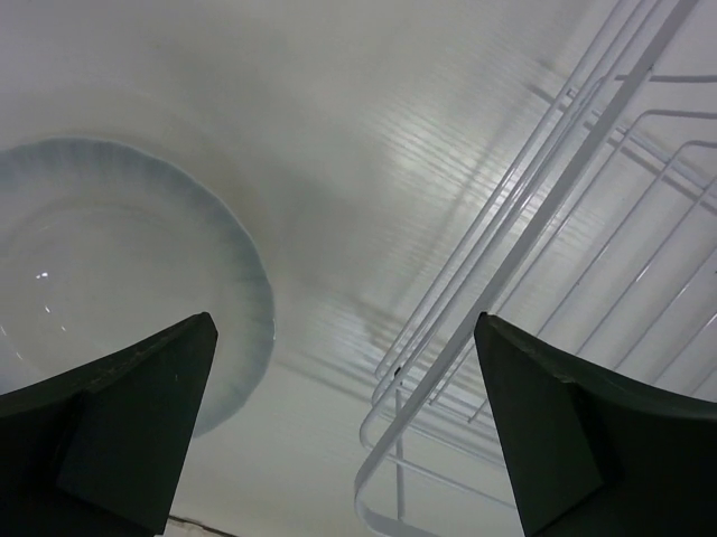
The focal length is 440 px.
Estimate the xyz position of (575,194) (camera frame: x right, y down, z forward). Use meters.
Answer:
(0.128, -0.045, 0.264)

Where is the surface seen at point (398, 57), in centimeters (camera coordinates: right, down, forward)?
(1.9, -11.4, 23.4)

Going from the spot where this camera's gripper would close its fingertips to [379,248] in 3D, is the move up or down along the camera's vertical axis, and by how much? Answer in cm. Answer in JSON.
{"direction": "up", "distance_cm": 3.1}

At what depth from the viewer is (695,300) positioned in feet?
0.952

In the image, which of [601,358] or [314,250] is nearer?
[314,250]

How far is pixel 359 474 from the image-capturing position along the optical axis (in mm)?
313

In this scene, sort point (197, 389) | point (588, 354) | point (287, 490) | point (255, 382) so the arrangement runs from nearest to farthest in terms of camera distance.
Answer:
point (197, 389) → point (255, 382) → point (588, 354) → point (287, 490)

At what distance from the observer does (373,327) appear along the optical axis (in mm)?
283

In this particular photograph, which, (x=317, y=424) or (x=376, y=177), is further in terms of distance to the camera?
(x=317, y=424)

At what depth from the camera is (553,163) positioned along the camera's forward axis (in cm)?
25.6

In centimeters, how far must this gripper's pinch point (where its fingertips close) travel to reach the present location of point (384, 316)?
13.3

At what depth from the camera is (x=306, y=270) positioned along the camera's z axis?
0.880ft

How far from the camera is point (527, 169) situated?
0.842 ft

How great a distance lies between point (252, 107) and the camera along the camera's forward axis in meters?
0.238

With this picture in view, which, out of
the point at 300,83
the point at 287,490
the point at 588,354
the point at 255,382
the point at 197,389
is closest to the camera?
the point at 197,389

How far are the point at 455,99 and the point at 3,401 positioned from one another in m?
0.233

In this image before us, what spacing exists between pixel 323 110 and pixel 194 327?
0.153m

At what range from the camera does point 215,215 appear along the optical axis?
254mm

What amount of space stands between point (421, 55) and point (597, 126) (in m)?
0.110

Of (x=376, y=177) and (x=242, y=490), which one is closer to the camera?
(x=376, y=177)

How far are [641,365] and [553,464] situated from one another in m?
0.265

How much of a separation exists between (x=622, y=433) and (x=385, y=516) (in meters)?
0.313

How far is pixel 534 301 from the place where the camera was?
284 mm

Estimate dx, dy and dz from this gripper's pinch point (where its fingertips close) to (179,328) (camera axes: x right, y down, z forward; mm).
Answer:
(-47, -1, -21)

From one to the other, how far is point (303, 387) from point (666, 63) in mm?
290

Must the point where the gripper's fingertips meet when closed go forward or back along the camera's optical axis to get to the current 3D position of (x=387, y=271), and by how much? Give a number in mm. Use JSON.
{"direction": "forward", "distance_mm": 122}

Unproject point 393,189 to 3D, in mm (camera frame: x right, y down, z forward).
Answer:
(18, -46, 256)
